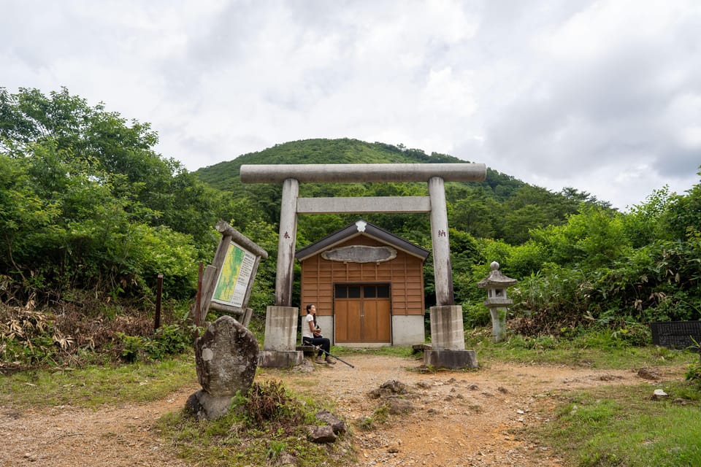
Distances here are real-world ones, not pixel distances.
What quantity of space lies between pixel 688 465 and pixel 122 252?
9.81m

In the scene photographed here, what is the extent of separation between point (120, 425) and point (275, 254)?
46.1ft

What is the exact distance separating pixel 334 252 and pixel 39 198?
29.4ft

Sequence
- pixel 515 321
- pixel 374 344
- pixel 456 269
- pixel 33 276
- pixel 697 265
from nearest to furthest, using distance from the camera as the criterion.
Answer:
1. pixel 33 276
2. pixel 697 265
3. pixel 515 321
4. pixel 374 344
5. pixel 456 269

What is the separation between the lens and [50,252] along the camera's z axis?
28.1 ft

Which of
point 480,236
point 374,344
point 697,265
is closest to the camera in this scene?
point 697,265

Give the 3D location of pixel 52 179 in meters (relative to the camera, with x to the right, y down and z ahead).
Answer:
(-6.89, -1.26, 9.95)

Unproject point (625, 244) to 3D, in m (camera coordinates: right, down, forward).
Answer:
(9.15, 0.38, 14.30)

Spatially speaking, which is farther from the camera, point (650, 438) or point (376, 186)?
point (376, 186)

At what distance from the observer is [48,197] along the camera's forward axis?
32.1 ft

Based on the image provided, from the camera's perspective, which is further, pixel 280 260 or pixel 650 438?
pixel 280 260

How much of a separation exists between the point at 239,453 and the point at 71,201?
8171mm

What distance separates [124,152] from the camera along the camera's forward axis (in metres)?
20.0

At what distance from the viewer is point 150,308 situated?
9.38 metres

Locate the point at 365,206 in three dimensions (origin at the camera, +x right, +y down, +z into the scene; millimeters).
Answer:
(328, -601, 9430)

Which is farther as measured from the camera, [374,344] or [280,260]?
[374,344]

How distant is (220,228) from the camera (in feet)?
22.3

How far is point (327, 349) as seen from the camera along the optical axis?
953 cm

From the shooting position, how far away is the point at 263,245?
720 inches

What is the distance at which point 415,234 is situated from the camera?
906 inches

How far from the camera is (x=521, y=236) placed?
27.0m

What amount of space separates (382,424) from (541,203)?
31.4 meters

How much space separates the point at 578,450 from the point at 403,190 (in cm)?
2533
